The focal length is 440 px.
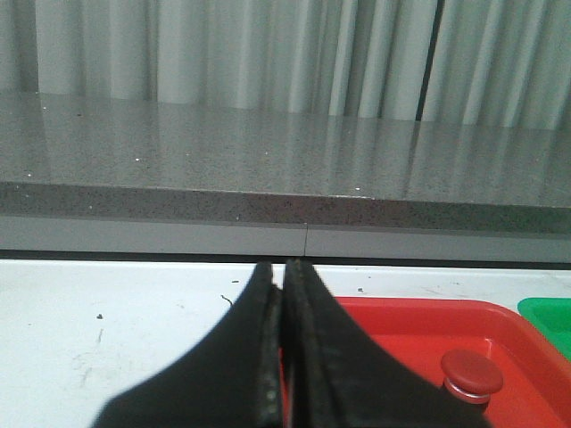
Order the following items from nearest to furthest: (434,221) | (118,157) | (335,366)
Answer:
(335,366) < (434,221) < (118,157)

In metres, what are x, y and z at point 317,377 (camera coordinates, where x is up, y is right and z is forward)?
(-0.029, 0.005, 0.069)

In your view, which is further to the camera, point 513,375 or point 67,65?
point 67,65

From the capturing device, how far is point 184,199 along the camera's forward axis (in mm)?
514

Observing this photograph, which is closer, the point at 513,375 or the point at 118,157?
the point at 513,375

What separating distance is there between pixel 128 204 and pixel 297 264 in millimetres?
439

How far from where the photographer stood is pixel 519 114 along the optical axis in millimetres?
1078

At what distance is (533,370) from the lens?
15.10 inches

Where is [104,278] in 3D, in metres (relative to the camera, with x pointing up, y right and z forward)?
(-0.095, -0.203, 0.494)

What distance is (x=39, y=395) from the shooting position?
13.06 inches

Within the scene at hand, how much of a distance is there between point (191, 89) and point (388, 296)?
0.694 m

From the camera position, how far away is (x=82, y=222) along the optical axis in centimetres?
51.7

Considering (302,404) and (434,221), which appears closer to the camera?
(302,404)

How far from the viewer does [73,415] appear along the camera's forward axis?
31.8 cm

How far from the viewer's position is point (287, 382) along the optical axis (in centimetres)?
9.5

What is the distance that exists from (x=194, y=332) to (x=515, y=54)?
0.978 m

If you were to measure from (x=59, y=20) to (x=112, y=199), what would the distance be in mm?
654

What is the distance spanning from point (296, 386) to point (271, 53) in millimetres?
971

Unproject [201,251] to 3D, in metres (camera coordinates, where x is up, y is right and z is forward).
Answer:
(-0.071, -0.106, 0.549)

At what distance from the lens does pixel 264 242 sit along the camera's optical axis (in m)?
0.552

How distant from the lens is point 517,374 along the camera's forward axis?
0.392 m

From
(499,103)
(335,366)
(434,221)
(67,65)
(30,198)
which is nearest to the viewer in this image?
(335,366)
